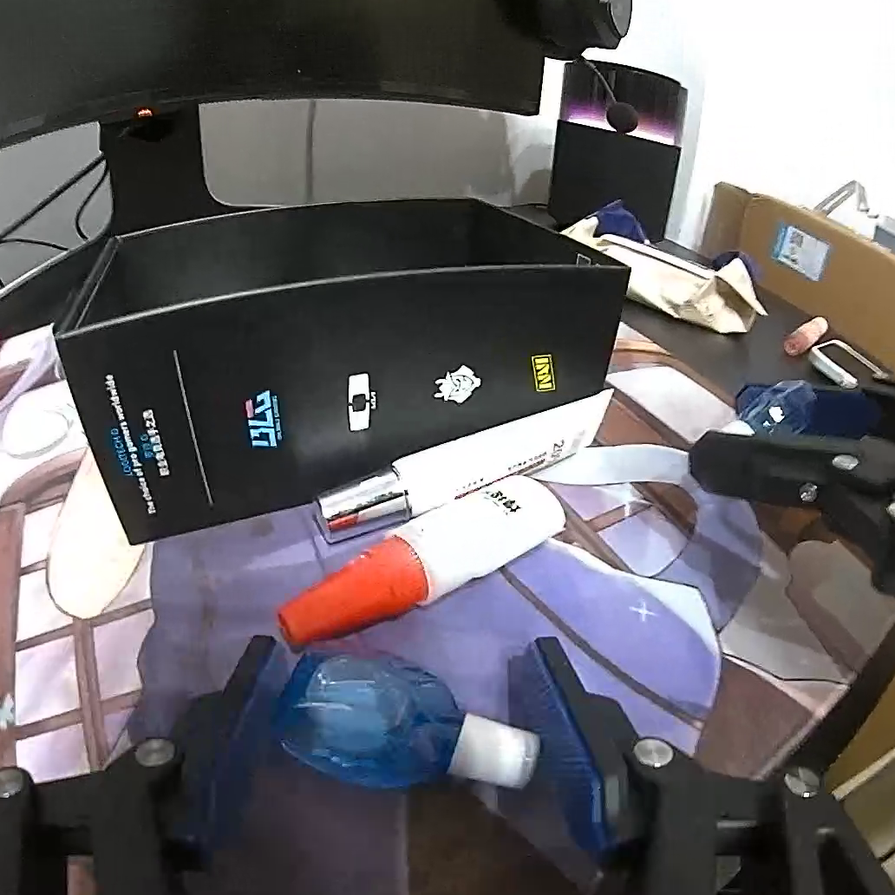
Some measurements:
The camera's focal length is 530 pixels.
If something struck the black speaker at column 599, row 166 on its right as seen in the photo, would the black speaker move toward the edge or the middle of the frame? the middle
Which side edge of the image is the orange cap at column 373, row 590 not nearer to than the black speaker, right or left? right
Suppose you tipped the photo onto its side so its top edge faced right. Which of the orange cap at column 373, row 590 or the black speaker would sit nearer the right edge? the black speaker
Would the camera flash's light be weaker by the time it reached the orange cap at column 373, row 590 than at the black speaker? no
